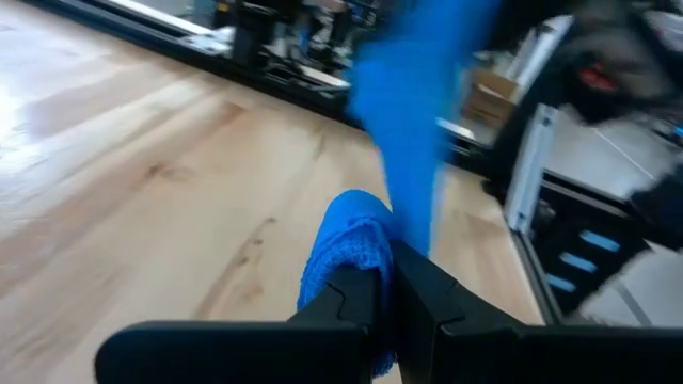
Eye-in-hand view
Work out whether point column 477, row 115 or point column 162, row 207 is the more distant one.
A: point column 477, row 115 B: point column 162, row 207
A
Work out whether point column 67, row 165 or point column 207, row 38 is the more distant one.
A: point column 207, row 38 B: point column 67, row 165
A
Work out whether point column 562, row 165 or point column 359, row 139 is the more distant one.
A: point column 359, row 139 B: point column 562, row 165
B
Give the depth of point column 439, row 19 relative to the camera.
A: 6 inches B: 4 inches
B
